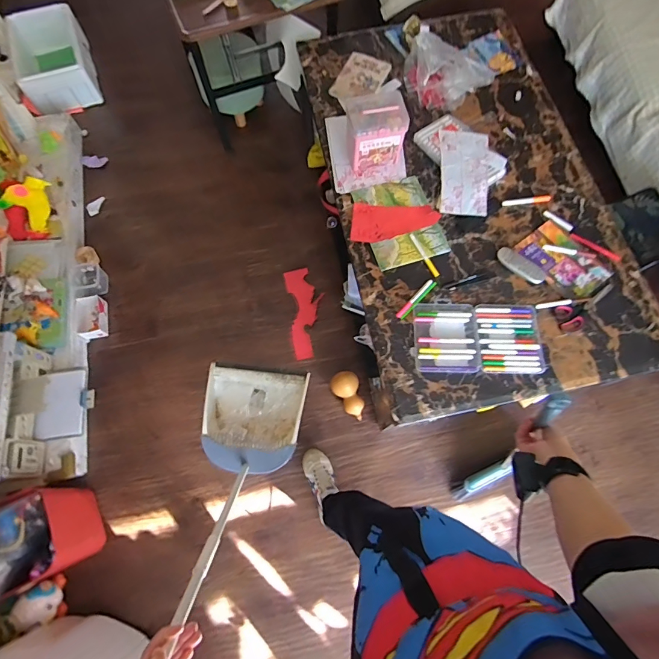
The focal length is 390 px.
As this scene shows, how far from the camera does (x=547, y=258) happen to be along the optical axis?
1.141m

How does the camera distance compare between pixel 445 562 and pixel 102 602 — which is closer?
pixel 445 562

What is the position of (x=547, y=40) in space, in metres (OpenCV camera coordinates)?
(1.017, -1.351, 1.844)

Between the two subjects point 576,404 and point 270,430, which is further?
point 576,404

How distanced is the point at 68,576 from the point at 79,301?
3.038 feet

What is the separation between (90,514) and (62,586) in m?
0.205

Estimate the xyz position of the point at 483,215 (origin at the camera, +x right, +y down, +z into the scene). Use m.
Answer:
(0.453, -0.334, 1.162)

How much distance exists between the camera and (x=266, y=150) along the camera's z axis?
1815mm

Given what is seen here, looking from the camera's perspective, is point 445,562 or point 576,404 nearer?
point 445,562

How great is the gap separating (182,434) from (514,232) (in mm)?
1282

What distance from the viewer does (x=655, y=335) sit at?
3.455ft

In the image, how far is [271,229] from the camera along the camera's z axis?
5.579 feet

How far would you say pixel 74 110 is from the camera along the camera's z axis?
1.850 meters

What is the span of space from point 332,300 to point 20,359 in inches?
40.86

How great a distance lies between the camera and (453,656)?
0.288 metres

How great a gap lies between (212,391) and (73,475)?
2.205 feet

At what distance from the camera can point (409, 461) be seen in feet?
4.510

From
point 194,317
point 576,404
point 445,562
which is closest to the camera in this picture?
point 445,562

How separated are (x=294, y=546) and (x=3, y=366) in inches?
40.95

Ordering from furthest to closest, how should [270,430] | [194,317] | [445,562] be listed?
[194,317], [270,430], [445,562]

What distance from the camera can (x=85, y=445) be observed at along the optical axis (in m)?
1.338

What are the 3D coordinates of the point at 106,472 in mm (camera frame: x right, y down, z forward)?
(-764, 491, 1356)

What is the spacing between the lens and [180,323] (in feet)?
5.230
